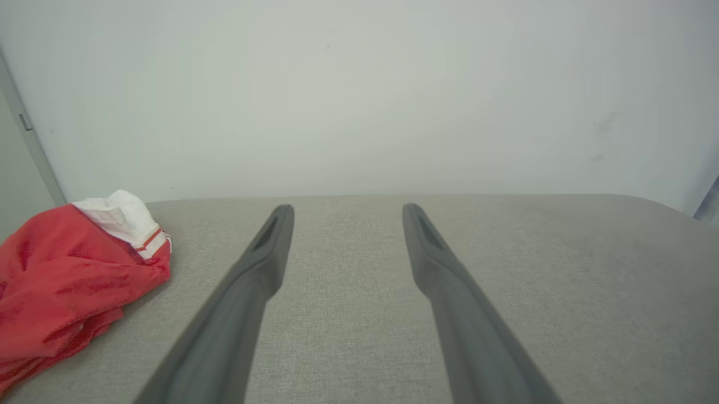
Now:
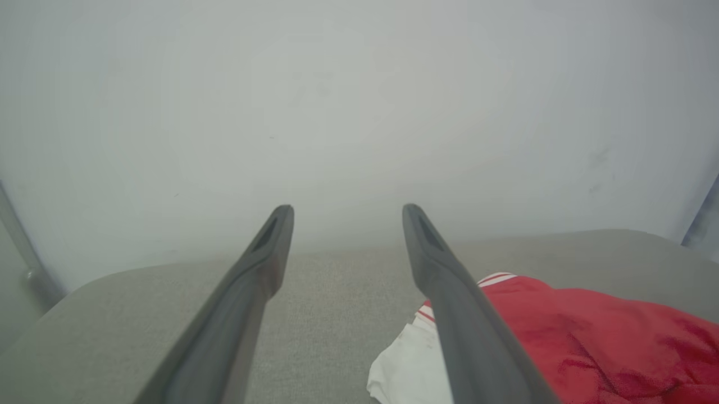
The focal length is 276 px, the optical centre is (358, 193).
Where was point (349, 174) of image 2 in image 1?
[351, 124]
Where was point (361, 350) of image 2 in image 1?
[346, 252]
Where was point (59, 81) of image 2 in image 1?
[86, 27]
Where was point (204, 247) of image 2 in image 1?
[216, 191]
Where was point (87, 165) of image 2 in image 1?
[111, 109]
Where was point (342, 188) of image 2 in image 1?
[344, 138]
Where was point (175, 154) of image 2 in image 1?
[190, 99]
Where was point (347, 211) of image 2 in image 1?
[349, 161]
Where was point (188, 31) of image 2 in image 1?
out of view
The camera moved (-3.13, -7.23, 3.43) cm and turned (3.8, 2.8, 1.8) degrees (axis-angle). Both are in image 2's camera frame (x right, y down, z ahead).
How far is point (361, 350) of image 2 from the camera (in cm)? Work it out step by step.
Same point in image 1: (346, 252)
Lens distortion: small
Without the rotation = (346, 252) rotated by (-3.8, -2.8, -1.8) degrees = (334, 272)
Parallax in y = 272 - 350 = -78 px
Pixels from centre = 272 - 193 = 79 px
Depth = (focal length * move down - pixels from centre * move ahead) / parallax = (276 * (-7.23) - 79 * 3.43) / (-78) = (-1995.48 - 270.97) / (-78) = -2266.45 / (-78) = 29.1 cm
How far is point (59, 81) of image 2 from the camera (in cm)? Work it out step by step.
Same point in image 1: (86, 27)
Lens distortion: too large to triangulate
Depth: about 45.3 cm
